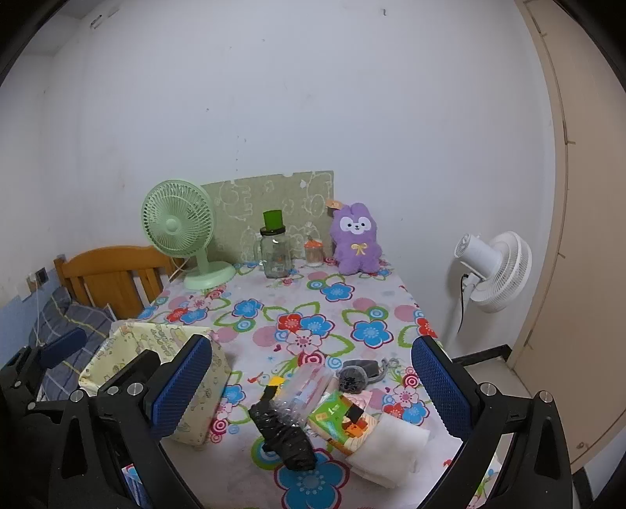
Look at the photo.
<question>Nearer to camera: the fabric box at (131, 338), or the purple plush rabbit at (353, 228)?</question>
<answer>I'd say the fabric box.</answer>
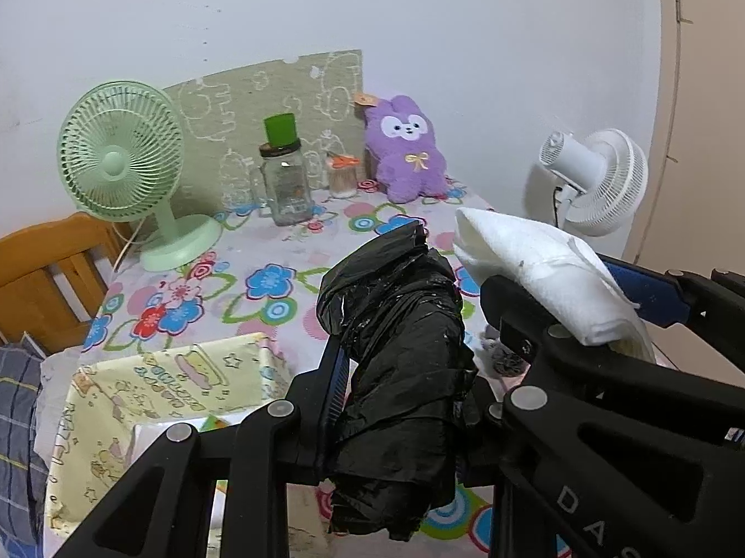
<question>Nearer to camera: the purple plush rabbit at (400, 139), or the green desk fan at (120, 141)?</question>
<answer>I'd say the green desk fan.</answer>
